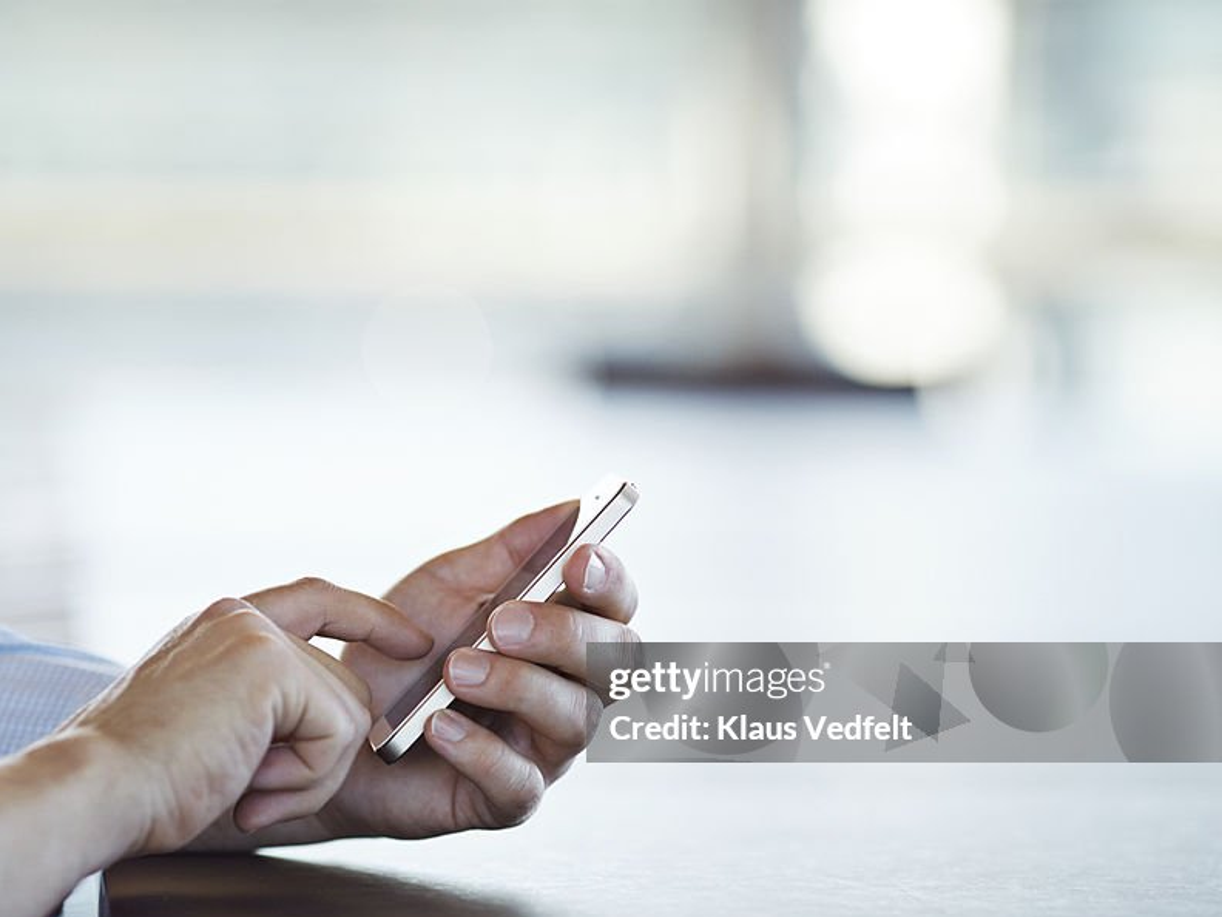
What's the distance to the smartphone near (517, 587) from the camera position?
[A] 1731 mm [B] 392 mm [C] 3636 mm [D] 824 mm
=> [D] 824 mm
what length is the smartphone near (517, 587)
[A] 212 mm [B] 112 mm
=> [B] 112 mm
